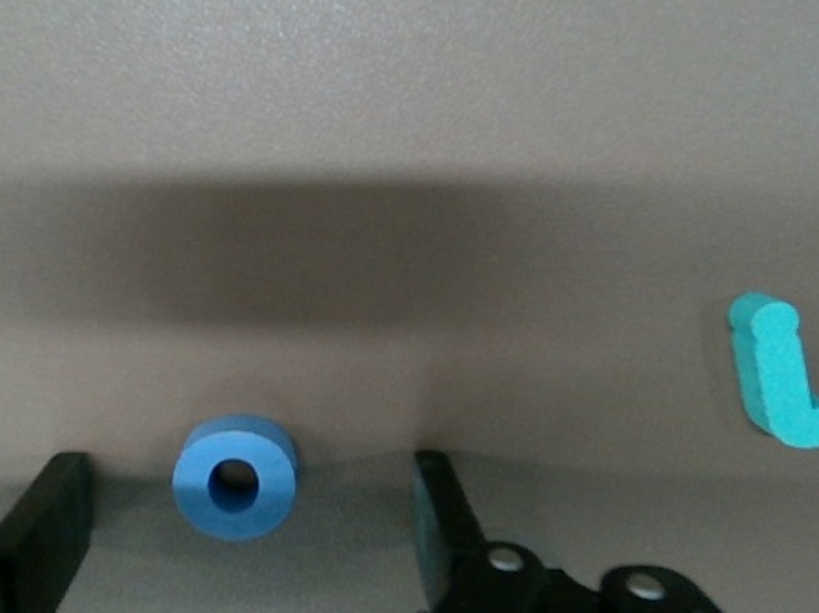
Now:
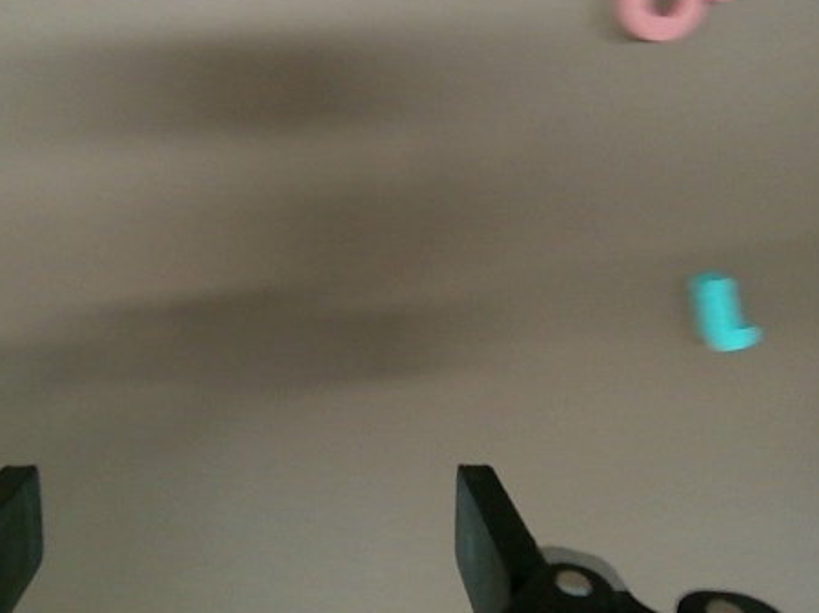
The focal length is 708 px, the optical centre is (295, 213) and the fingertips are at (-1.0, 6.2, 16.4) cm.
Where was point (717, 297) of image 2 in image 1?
[775, 340]
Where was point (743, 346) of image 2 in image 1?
out of view
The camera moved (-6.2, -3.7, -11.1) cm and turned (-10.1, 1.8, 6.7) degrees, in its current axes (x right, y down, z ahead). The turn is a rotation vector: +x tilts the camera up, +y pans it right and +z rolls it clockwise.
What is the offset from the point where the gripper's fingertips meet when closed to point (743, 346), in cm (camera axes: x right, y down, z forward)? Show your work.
In image 1: out of view, so can't triangulate
Estimated depth ≈ 25.7 cm
Right of the camera ≈ 16.5 cm
Down from the camera ≈ 4.9 cm
Offset = (right, down, depth) − fingertips = (16.5, 4.9, 25.7) − (-1.0, 6.2, 16.4) = (17.5, -1.3, 9.3) cm
Is that point where the fingertips would close? no
